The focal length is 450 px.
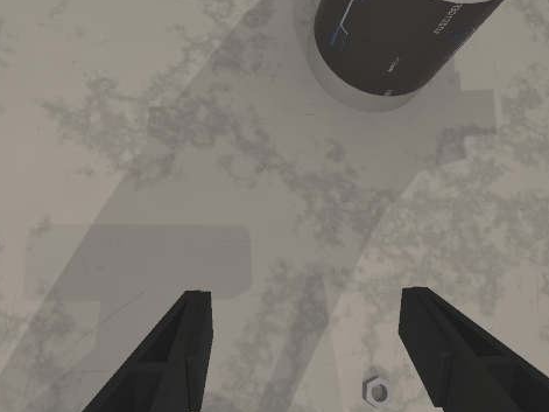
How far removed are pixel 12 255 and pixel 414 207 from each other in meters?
0.159

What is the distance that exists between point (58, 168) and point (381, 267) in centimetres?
13.3

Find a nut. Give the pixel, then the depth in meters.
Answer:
(385, 395), 0.168 meters

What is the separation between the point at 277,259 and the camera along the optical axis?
7.01 inches

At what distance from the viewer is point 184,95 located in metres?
0.190

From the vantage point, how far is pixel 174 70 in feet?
0.631

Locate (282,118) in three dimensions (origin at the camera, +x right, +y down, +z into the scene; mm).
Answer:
(4, -37, 194)

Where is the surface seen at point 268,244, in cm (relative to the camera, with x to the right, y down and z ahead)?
(-0.2, 1.5, 17.9)

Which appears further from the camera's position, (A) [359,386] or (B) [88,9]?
(B) [88,9]

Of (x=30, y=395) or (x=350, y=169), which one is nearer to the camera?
(x=30, y=395)

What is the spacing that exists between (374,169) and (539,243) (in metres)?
0.078

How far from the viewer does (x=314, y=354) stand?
0.171m

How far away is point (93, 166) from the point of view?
0.176 metres

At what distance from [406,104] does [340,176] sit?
0.048m

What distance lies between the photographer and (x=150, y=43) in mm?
194

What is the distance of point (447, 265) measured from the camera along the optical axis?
0.188 metres

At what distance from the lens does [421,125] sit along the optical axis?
0.669 feet
